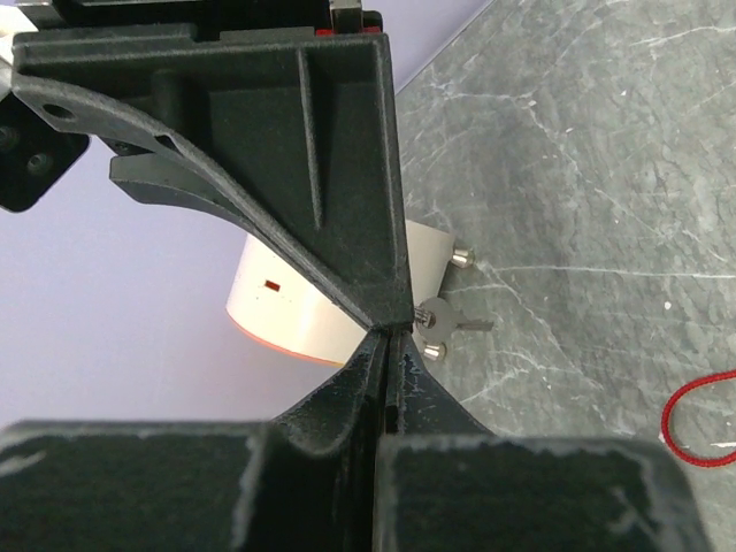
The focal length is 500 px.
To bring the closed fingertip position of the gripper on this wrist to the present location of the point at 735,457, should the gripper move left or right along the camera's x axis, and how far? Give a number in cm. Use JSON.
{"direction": "right", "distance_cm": 26.8}

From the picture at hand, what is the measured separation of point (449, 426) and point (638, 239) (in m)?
0.442

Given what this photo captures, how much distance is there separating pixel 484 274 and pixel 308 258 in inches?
19.48

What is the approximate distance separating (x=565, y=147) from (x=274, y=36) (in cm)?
47.1

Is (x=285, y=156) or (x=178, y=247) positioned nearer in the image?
(x=285, y=156)

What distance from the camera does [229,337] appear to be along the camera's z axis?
2.311 ft

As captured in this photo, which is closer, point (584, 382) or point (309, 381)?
point (584, 382)

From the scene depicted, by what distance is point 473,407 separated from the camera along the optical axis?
583mm

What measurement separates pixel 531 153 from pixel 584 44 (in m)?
0.130

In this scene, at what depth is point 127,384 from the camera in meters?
0.619

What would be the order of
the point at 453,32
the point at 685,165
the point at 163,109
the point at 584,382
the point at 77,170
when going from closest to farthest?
the point at 163,109 < the point at 685,165 < the point at 584,382 < the point at 77,170 < the point at 453,32

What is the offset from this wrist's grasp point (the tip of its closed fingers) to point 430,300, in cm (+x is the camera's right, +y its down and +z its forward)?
(6.8, 1.1, 43.9)

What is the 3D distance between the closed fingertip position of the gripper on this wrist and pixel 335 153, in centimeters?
5.6

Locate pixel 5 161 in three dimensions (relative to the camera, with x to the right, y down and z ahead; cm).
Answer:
(-12.7, -4.0, 18.5)

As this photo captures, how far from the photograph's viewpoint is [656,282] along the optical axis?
422mm

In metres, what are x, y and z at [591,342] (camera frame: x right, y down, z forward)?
(0.219, 0.065, 0.466)

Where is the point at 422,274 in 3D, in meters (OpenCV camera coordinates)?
(0.063, -0.002, 0.564)

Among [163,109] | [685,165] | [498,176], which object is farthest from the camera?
[498,176]

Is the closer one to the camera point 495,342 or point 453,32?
point 495,342

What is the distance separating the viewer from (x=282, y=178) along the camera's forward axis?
14.4 cm

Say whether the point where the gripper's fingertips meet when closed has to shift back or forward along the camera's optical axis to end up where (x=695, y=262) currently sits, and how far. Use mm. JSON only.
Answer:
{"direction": "forward", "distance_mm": 247}

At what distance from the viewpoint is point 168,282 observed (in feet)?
2.246

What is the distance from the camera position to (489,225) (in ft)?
2.012

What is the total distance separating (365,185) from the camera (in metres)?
0.142

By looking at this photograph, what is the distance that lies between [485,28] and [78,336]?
0.661 m

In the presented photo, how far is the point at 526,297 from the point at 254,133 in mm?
454

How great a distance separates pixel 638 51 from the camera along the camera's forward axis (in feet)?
1.559
